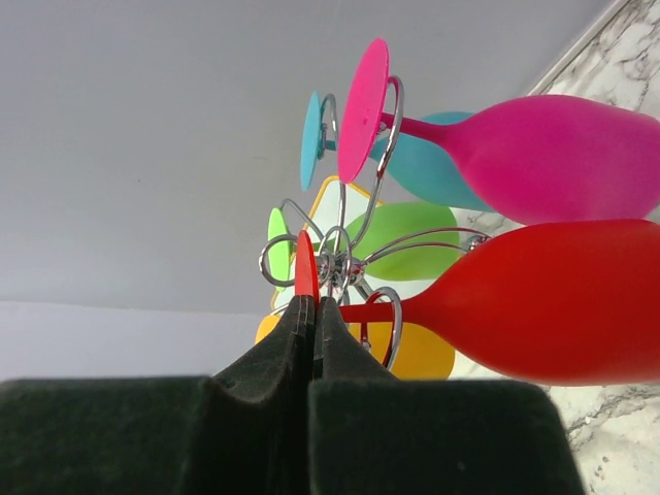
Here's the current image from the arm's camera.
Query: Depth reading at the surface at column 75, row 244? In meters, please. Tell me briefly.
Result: About 0.762 meters.
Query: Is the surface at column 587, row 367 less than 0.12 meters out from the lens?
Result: no
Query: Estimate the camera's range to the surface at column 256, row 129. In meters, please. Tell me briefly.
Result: Roughly 0.563 meters.
